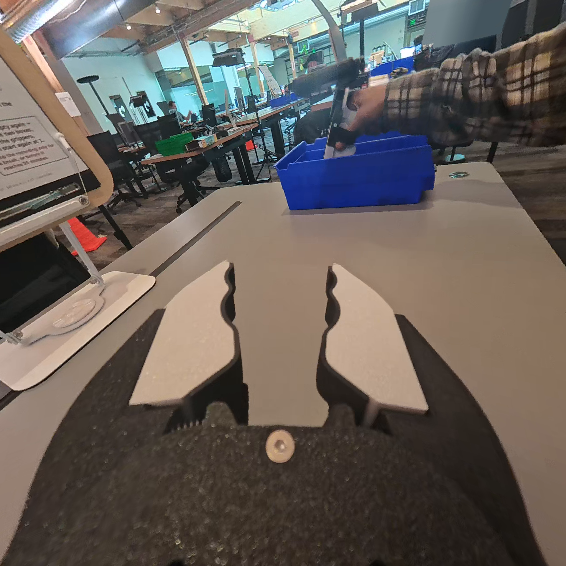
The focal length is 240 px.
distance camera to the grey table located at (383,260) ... 34.2 centimeters
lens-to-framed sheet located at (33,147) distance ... 30.8 centimeters
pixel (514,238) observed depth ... 32.0 centimeters
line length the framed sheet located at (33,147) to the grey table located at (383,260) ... 49.1 centimeters
